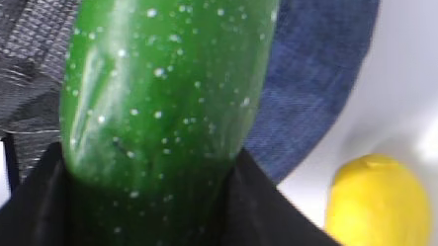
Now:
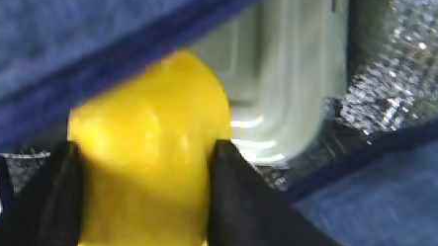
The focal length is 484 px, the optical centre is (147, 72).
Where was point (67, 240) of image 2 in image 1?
on the gripper
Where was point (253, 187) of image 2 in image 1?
on the gripper
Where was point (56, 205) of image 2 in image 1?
on the gripper
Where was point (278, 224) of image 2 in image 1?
on the gripper
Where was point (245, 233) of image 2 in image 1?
on the gripper
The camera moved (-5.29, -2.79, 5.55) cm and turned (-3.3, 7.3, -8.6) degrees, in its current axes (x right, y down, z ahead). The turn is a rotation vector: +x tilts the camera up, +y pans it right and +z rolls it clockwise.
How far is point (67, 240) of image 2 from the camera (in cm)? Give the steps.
Match in image 1: it moves with the camera, so can't triangulate
Estimated depth ~ 9.4 cm
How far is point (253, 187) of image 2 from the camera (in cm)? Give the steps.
Match in image 1: it moves with the camera, so can't triangulate
Estimated depth ~ 9.2 cm
